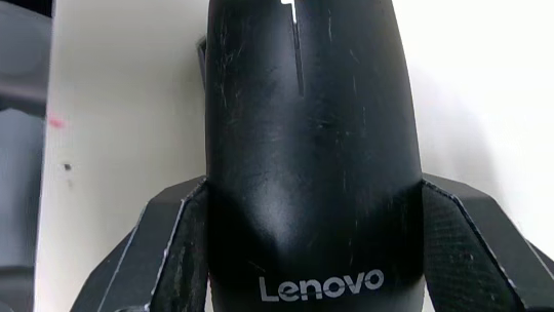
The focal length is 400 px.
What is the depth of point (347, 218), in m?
0.081
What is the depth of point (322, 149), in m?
0.085
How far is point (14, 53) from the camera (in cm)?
37.2
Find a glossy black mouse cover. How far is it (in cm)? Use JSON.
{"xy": [315, 168], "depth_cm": 8.3}
